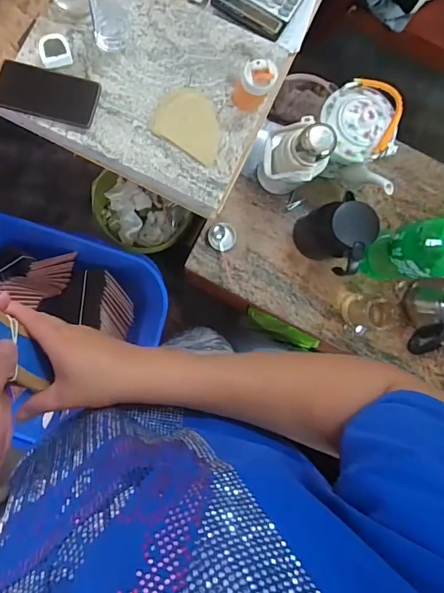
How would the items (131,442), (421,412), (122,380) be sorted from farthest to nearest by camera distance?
(122,380), (421,412), (131,442)

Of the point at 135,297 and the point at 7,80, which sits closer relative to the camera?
the point at 7,80

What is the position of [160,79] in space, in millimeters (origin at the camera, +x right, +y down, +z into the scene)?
(-103, -361, 650)

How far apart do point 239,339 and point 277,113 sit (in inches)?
28.37

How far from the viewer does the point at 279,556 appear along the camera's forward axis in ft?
0.721

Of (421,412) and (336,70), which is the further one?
(336,70)

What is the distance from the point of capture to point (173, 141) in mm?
653

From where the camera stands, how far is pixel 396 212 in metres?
1.055

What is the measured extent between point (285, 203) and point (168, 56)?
0.451m

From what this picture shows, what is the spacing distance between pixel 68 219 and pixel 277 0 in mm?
965

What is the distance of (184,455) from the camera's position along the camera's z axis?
28.9cm

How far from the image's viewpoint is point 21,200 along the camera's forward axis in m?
1.386

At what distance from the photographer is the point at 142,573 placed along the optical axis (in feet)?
0.709

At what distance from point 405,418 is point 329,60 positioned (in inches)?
52.82

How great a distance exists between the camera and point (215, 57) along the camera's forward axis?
665 mm

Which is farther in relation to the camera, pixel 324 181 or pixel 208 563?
pixel 324 181

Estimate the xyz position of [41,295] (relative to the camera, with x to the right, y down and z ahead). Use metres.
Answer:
(-0.489, -0.008, 1.100)

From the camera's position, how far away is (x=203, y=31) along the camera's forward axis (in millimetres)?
659

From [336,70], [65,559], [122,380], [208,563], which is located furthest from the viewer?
[336,70]

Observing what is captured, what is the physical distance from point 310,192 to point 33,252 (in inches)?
30.71

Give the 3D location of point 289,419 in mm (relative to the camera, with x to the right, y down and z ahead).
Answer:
(51, 96, 388)

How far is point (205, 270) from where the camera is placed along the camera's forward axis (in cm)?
95.9

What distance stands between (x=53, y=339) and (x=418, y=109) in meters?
1.616
